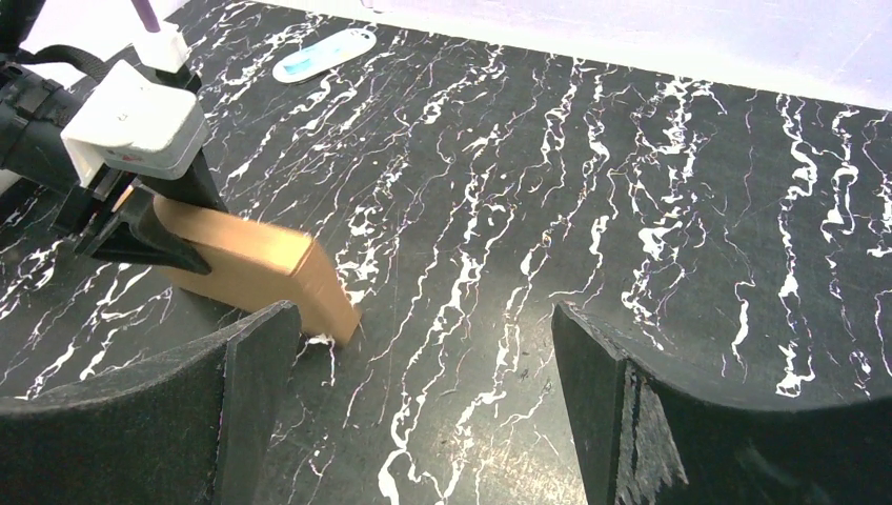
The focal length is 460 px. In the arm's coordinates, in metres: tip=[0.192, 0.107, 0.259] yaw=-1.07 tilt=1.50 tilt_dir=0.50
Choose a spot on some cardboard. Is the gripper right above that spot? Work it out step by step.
Cardboard: pixel (267, 260)
Where the gripper would land: (465, 467)
Gap right in the image ≈ -0.124 m
Gap up in the image ≈ 0.110 m
Image right, in the arm's axes = (cos(yaw), sin(yaw)) = (cos(-1.07), sin(-1.07)) = (0.480, -0.877)
Image up, in the arm's axes = (-sin(yaw), cos(yaw)) = (0.877, 0.480)
Move = gap right × image right + gap up × image up = -0.124 × (0.480, -0.877) + 0.110 × (0.877, 0.480) = (0.037, 0.162) m
Target = tip + move = (0.192, 0.107) + (0.037, 0.162) = (0.229, 0.269) m
Distance to move = √(0.037² + 0.162²) = 0.166 m
Lined up (within 0.02 m)? 0.166 ≥ 0.02, so no
